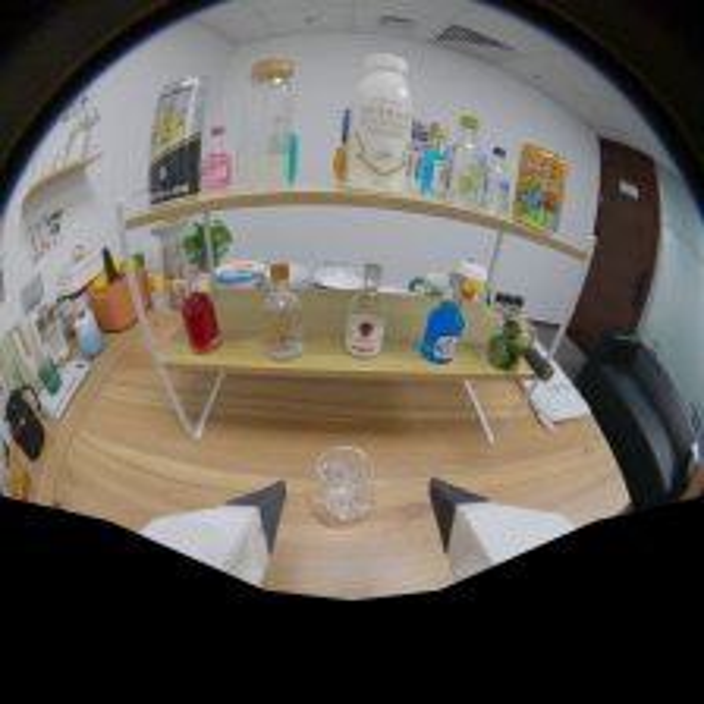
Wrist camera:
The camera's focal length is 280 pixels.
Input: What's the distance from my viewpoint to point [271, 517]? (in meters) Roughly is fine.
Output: 0.10 meters
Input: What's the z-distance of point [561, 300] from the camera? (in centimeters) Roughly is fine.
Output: 226 centimeters
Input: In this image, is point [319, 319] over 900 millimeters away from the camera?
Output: no
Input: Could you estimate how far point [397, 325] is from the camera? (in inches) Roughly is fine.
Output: 14 inches
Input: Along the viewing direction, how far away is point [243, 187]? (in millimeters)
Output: 186 millimeters
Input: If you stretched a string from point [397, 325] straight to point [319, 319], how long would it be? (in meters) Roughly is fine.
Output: 0.10 meters
